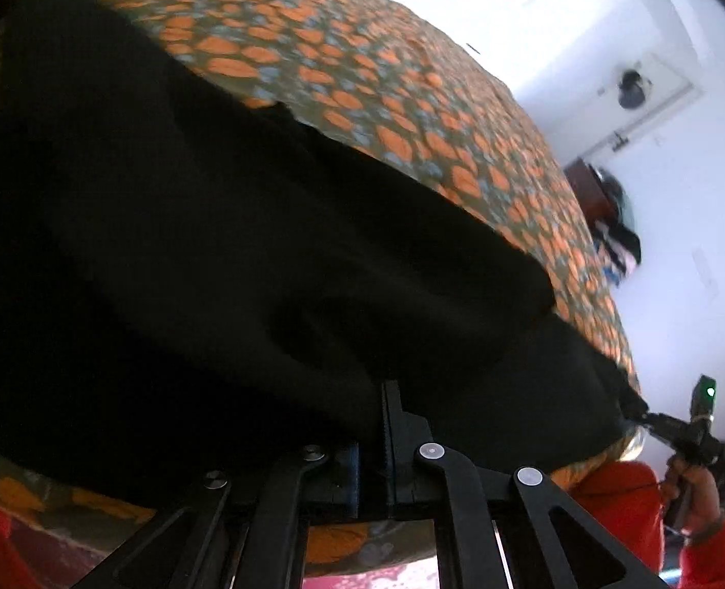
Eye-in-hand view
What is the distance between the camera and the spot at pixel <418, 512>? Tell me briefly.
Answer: Roughly 6.2 centimeters.
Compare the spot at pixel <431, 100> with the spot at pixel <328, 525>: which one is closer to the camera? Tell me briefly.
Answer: The spot at pixel <328, 525>, I think.
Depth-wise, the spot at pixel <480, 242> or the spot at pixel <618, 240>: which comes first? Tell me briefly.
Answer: The spot at pixel <480, 242> is the nearer one.
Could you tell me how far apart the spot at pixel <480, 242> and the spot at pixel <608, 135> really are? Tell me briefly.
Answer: Around 305.2 centimeters.
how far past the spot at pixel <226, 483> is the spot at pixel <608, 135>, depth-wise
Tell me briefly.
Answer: The spot at pixel <608, 135> is farther by 185.3 centimeters.
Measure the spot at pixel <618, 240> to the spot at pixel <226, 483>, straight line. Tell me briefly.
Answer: 222.4 centimeters or so.
